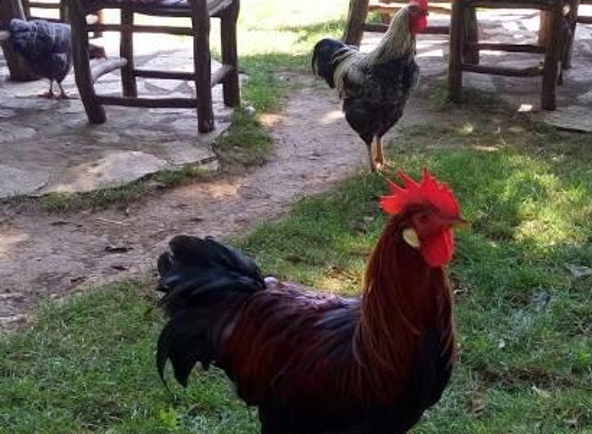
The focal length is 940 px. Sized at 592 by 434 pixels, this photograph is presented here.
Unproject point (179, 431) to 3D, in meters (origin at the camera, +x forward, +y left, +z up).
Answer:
(3.05, 0.38, -0.70)

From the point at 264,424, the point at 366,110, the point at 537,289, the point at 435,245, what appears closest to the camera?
the point at 435,245

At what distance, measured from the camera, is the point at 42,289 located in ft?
13.6

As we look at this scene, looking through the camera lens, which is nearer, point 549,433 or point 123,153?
point 549,433

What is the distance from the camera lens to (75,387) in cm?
332

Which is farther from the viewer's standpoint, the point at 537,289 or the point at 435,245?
the point at 537,289

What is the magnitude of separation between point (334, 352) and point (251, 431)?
0.84 m

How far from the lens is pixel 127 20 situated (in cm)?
609

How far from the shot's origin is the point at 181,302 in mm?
2511

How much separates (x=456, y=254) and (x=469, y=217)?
48 cm

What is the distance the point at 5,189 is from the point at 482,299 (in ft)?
8.69

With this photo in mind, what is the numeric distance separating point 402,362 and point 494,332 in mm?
1512

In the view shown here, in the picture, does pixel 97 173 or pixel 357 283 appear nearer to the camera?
pixel 357 283

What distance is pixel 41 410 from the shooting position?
3215 millimetres

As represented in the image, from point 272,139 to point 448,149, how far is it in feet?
3.74

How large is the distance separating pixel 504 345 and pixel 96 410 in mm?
1516

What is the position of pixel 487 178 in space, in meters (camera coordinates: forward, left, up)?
(5.10, -1.04, 0.21)

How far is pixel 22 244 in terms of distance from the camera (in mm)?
4555

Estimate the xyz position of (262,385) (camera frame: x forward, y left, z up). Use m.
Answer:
(2.44, 0.09, -0.44)

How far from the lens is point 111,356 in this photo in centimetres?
350

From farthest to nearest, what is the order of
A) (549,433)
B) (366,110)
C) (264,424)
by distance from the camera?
(366,110), (549,433), (264,424)

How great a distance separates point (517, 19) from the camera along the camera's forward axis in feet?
30.3

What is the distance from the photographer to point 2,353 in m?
3.54
